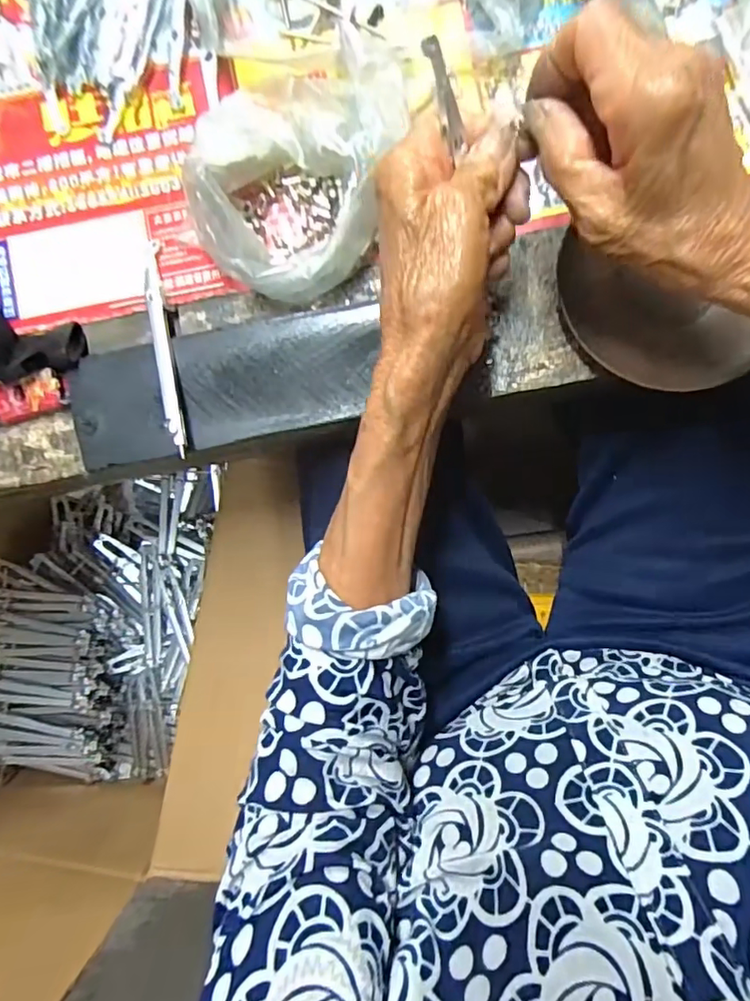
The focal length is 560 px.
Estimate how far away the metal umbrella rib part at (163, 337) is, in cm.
28.7
